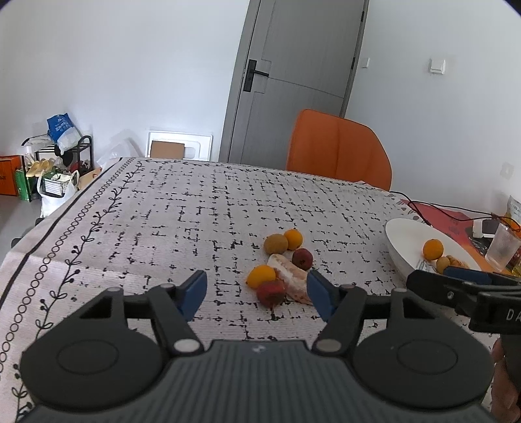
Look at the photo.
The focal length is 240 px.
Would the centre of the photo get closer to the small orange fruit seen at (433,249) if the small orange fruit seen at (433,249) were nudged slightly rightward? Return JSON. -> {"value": "no"}
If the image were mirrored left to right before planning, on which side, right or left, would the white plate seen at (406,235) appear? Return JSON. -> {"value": "left"}
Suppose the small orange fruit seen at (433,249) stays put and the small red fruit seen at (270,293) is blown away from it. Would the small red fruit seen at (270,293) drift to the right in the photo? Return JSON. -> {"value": "no"}
